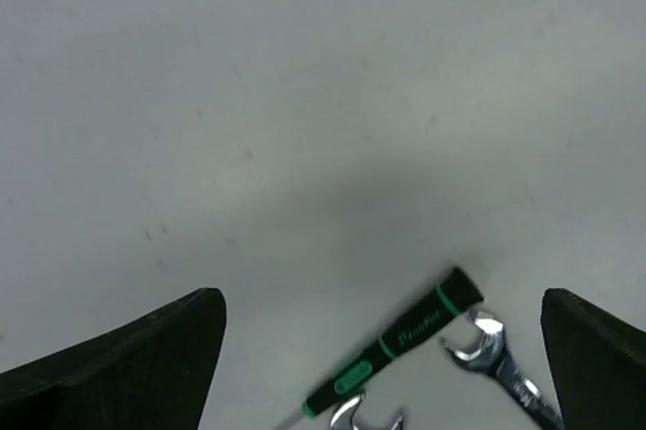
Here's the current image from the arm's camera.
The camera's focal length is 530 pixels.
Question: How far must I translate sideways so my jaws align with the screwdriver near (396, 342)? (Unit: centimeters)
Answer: 0.3 cm right

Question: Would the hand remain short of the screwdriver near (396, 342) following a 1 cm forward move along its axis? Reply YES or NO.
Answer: YES

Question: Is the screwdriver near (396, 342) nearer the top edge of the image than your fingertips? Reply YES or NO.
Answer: NO

